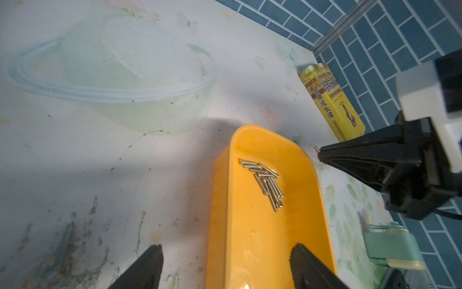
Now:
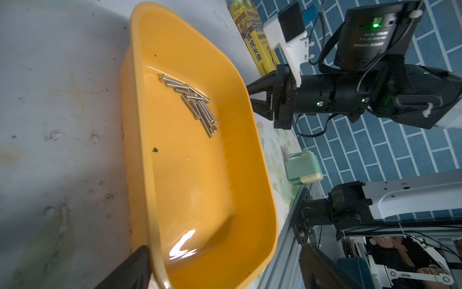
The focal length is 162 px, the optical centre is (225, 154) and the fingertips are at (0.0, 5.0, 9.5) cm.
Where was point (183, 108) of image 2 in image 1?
[254, 185]
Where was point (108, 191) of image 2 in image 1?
[200, 265]
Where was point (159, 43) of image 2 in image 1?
[244, 141]
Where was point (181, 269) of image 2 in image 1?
out of view
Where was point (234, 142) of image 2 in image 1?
[298, 221]
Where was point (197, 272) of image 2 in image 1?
out of view
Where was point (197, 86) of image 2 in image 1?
[268, 164]
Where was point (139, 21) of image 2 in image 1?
[237, 136]
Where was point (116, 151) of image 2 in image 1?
[206, 230]
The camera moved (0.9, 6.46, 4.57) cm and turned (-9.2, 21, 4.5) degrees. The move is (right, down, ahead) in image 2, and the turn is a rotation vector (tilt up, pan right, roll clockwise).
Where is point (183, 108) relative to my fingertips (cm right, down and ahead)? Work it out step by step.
In image 1: (254, 185)
Lens distortion: small, but non-square pixels can throw off triangulation
Estimated depth: about 22.0 cm
Right of the camera: about -5.8 cm
Down from the camera: about -5.8 cm
Offset = (right, down, depth) - fingertips = (-5.8, -5.8, 22.0) - (0.0, 5.0, 9.5) = (-5.8, -10.8, 12.5) cm
Between the fingers? no
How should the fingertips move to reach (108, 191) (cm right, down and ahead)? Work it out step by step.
In image 1: (200, 265)
Lens distortion: small, but non-square pixels can throw off triangulation
Estimated depth: about 13.5 cm
Right of the camera: about -9.8 cm
Down from the camera: about 2.9 cm
Offset = (right, down, depth) - fingertips = (-9.8, 2.9, 13.5) - (0.0, 5.0, 9.5) = (-9.8, -2.1, 4.0) cm
Between the fingers? no
